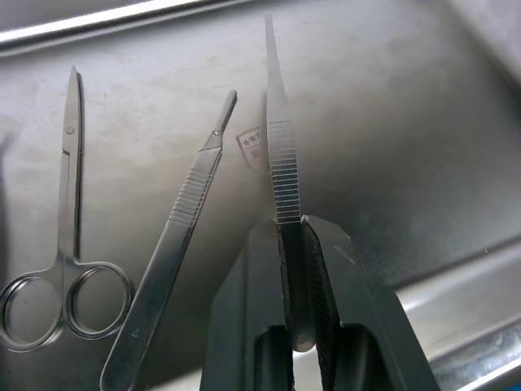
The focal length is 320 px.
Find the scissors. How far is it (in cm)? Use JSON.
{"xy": [127, 353], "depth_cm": 10.4}
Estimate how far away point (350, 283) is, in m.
0.066
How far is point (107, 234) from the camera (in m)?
0.124
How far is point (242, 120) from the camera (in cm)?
14.2
